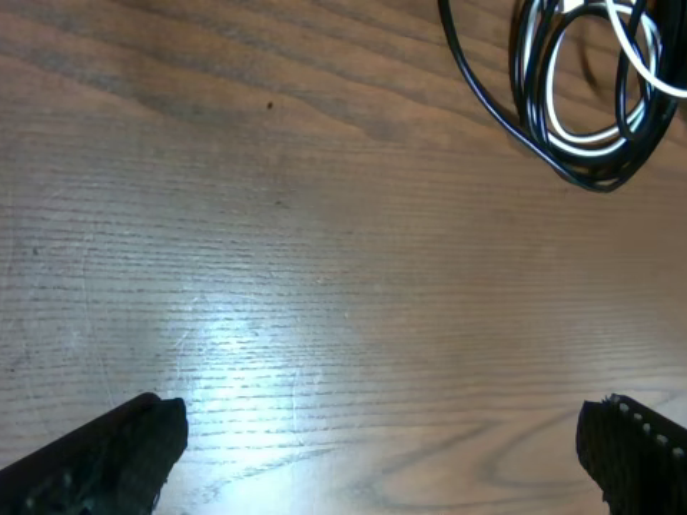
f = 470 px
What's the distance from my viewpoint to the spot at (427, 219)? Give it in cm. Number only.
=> 24.4
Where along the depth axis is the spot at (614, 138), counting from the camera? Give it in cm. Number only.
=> 25.8
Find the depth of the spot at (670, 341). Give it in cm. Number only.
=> 34.4
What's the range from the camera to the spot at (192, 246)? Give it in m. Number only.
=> 0.214
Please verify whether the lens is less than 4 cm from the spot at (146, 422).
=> No
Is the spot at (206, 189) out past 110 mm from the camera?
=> Yes
